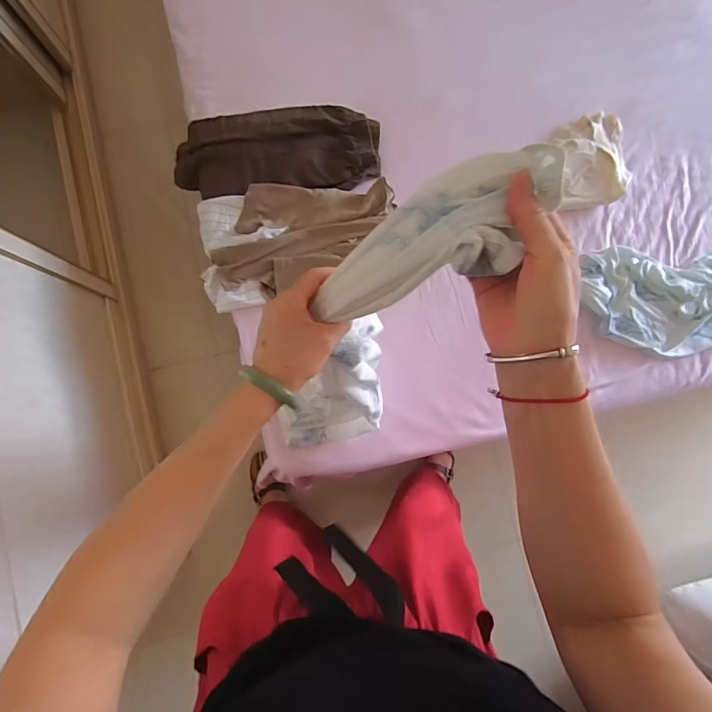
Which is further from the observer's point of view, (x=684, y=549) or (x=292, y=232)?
(x=684, y=549)

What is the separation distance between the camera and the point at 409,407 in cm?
86.2

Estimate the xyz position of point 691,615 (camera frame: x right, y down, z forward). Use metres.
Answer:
(0.938, 0.724, 1.150)

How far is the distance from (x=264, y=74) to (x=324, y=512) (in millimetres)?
1259

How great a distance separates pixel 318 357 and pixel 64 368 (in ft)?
2.59

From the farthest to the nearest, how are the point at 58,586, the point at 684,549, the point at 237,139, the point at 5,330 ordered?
the point at 684,549 → the point at 237,139 → the point at 5,330 → the point at 58,586

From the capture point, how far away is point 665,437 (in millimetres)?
1615

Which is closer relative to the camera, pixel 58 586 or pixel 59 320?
pixel 58 586

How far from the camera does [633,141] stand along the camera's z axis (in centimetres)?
95.3

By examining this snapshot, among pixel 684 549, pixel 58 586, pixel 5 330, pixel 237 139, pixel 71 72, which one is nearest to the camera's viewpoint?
pixel 58 586

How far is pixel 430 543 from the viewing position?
2.025ft

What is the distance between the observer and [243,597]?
54.2 centimetres

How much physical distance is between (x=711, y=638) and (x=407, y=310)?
1.19m

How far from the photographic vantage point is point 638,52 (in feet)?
3.32

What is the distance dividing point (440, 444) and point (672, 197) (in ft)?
2.55

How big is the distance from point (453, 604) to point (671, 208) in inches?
38.59

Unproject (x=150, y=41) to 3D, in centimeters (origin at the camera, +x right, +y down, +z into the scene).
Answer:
(-82.0, -125.8, 164.7)

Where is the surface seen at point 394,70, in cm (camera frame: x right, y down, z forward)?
(8.7, -64.2, 92.5)

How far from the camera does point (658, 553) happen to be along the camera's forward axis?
172.8cm

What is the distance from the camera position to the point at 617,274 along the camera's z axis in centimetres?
88.9

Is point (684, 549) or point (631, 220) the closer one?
point (631, 220)

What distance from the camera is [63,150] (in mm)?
1247

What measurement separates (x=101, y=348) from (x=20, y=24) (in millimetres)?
860
